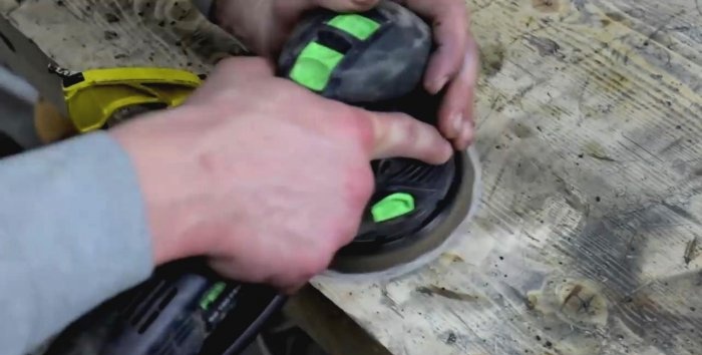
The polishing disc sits 95.2 cm from the camera.
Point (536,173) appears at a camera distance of 98.3 cm.
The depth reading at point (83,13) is 109.0 cm.
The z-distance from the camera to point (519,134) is 100.3 cm.
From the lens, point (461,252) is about 95.2 cm away.
